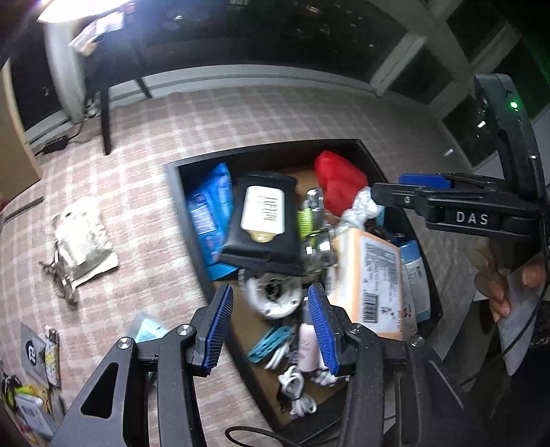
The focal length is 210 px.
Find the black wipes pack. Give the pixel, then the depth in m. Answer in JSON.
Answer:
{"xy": [263, 220], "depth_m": 0.201}

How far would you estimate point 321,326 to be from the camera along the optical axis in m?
0.087

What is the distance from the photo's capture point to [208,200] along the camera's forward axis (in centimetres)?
23.0

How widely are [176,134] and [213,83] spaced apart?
0.555 feet

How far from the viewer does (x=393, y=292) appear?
0.179 meters

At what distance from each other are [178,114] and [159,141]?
6.8cm

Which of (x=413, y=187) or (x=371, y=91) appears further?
(x=371, y=91)

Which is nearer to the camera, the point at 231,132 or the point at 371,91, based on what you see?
the point at 231,132

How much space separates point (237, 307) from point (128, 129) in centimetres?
31.2

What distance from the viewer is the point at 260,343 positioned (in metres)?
0.198

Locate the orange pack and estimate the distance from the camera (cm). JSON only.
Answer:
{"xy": [373, 275], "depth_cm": 17.7}

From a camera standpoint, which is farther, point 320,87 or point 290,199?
point 320,87

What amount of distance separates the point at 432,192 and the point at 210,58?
456mm

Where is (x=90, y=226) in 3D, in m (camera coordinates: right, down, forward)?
(-0.203, -0.007, 0.171)

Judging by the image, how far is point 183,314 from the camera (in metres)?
0.196

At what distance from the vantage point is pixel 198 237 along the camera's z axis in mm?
219

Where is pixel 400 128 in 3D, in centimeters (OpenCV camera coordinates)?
(41.4, -33.7, 52.4)

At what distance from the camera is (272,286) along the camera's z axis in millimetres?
190

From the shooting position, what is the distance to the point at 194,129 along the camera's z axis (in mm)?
281
